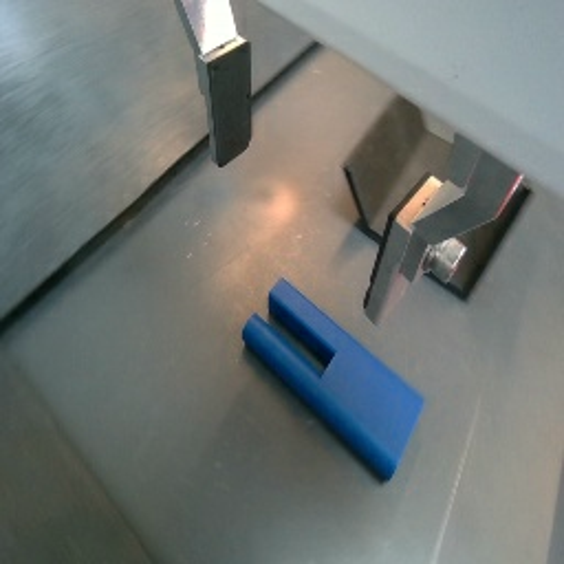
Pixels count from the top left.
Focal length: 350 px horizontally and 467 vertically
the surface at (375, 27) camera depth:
6.8 cm
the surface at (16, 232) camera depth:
21.2 cm
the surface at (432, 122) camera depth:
33.5 cm
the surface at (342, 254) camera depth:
25.2 cm
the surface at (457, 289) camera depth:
23.4 cm
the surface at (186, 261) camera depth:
24.3 cm
